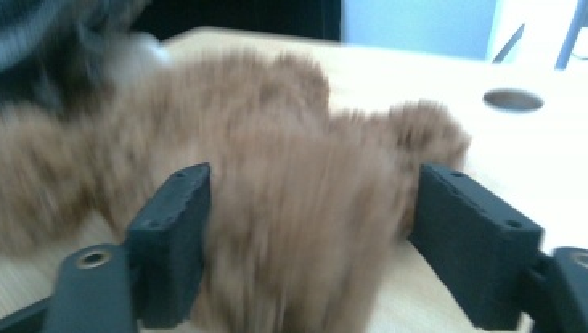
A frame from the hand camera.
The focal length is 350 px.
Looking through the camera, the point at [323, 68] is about 449mm away.
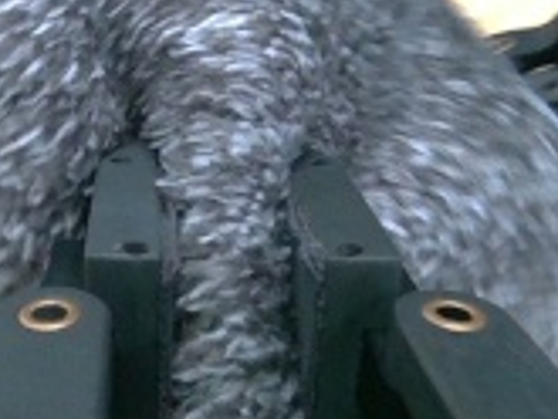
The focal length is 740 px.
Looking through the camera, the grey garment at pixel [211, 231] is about 94mm away.
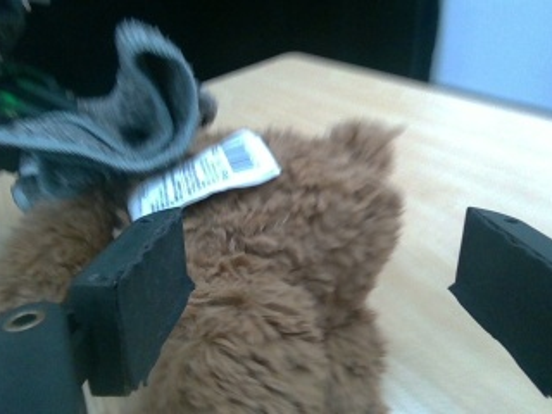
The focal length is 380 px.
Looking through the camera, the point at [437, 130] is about 432mm away.
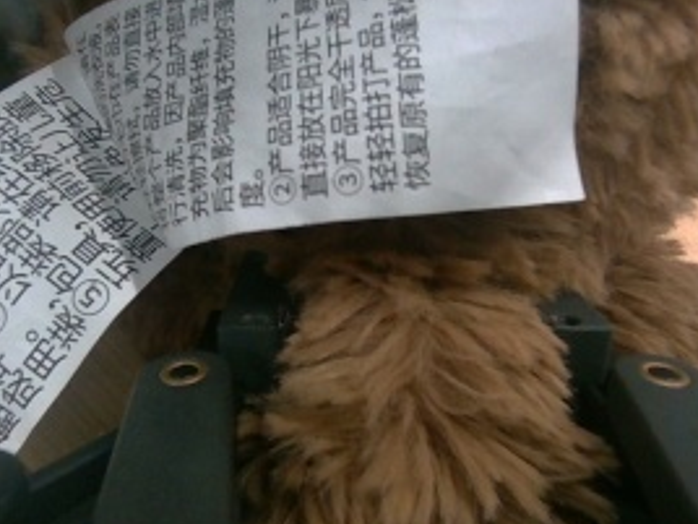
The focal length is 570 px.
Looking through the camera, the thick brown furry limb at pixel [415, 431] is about 66mm away.
